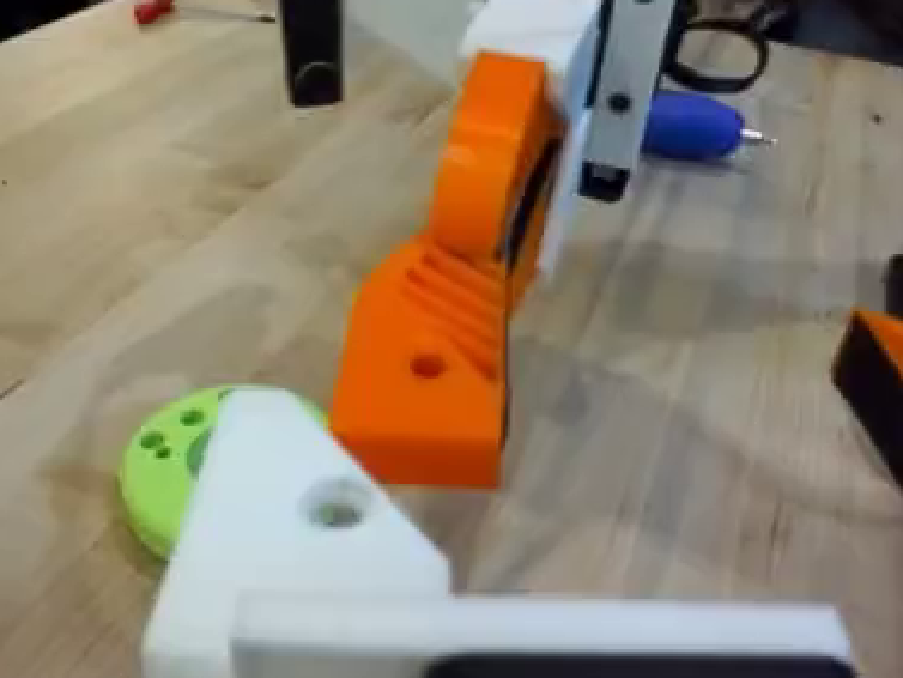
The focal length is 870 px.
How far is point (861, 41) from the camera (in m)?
1.02
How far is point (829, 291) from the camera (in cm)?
52.5
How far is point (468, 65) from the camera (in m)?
0.24
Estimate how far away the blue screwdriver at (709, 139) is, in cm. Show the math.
True size ~ 4.2 cm
Edge pixels: (706, 161), (715, 102)
Size in the image = sqrt((715 - 706)**2 + (161 - 102)**2) = 60 px
Depth = focal length * true size / size in the image = 870 * 4.2 / 60 = 60.9 cm
